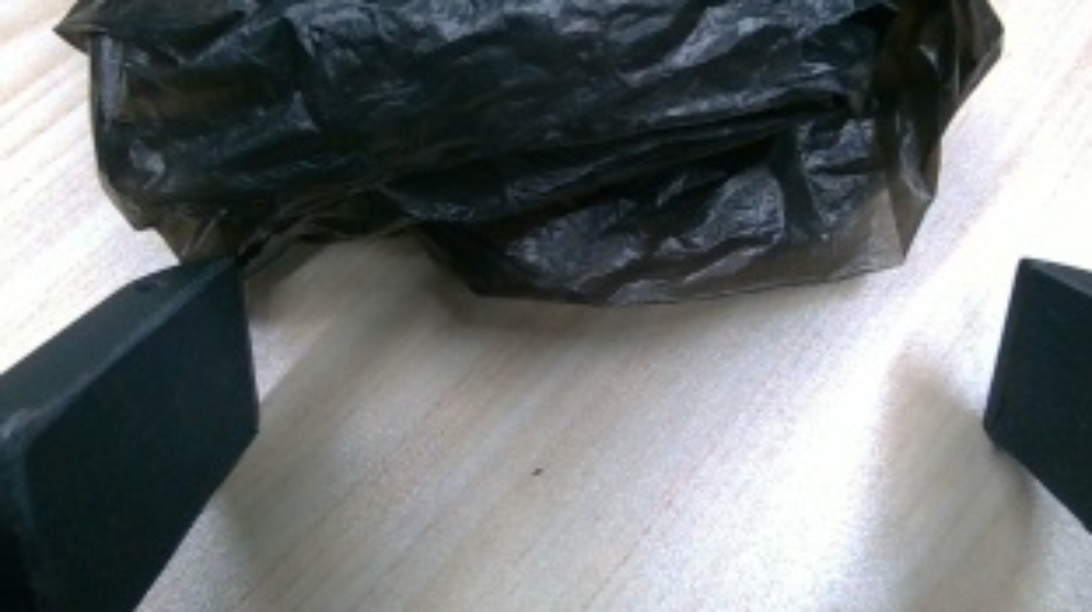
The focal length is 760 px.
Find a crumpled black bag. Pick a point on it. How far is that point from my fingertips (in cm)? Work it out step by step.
Where the fingertips would meet: pixel (617, 281), depth ≈ 11.4 cm
Crumpled black bag: pixel (512, 57), depth ≈ 6.8 cm
Forward = object depth - fingertip depth = 6.8 - 11.4 = -4.6 cm
Right of the fingertips ≈ -1.3 cm
Down from the fingertips ≈ -2.3 cm
Total distance = √(forward² + right² + down²) = √((-4.6)² + (-1.3)² + (-2.3)²) = 5.3 cm
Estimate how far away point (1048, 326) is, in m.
0.078
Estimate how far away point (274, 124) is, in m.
0.070
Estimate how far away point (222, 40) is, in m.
0.069
